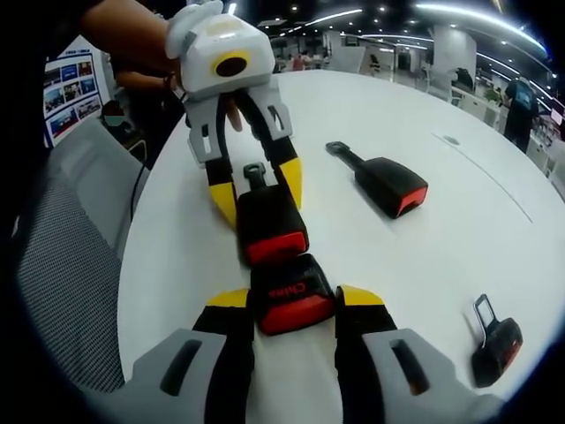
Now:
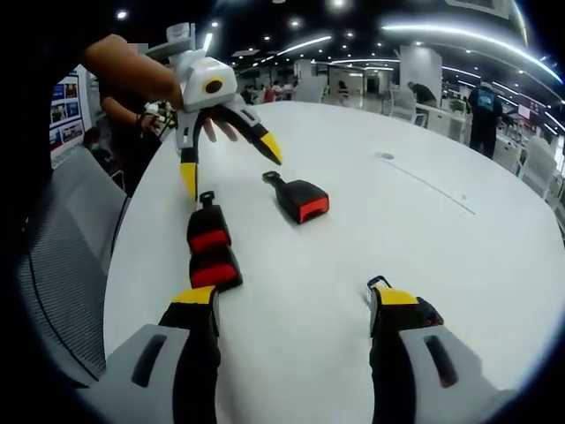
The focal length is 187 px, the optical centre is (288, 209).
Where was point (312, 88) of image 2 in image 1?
[345, 60]
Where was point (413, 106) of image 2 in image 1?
[449, 89]
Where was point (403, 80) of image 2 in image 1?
[436, 61]
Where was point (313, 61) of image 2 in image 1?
[343, 33]
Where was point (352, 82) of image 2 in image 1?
[383, 57]
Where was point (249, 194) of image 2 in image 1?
[314, 170]
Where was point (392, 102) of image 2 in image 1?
[428, 82]
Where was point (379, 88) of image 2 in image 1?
[410, 66]
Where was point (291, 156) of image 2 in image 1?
[353, 126]
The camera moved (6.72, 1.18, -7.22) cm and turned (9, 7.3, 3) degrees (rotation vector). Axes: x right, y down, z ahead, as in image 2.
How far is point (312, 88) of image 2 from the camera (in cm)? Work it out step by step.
Same point in image 1: (345, 60)
Lens distortion: too large to triangulate
Estimated depth ≈ 148.8 cm
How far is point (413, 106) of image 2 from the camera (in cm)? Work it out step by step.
Same point in image 1: (449, 89)
Lens distortion: too large to triangulate
Estimated depth ≈ 217.3 cm
